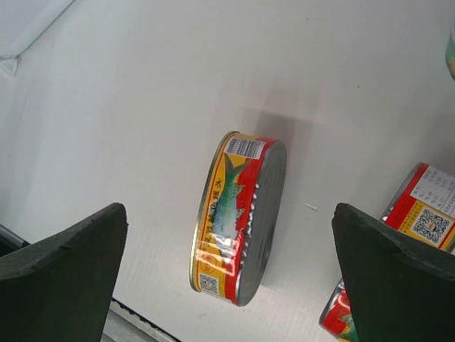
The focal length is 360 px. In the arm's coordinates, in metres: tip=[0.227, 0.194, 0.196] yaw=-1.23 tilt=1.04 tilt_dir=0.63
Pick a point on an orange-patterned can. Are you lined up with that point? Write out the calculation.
Orange-patterned can: at (240, 205)
Spot straight below the gripper: (322, 202)
Gap right in the picture ≈ -0.049 m
Gap up in the picture ≈ -0.002 m
Picture right, in the arm's axes = (cos(yaw), sin(yaw)) = (cos(-1.23), sin(-1.23)) = (0.334, -0.942)
Picture up, in the arm's axes = (-sin(yaw), cos(yaw)) = (0.942, 0.334)
Move = gap right × picture right + gap up × picture up = -0.049 × (0.334, -0.942) + (-0.002) × (0.942, 0.334) = (-0.018, 0.045) m
Goal = tip + move = (0.227, 0.194) + (-0.018, 0.045) = (0.209, 0.239) m
Distance to move = √((-0.018)² + 0.045²) = 0.048 m
Lined up (within 0.02 m)? 0.048 ≥ 0.02, so no
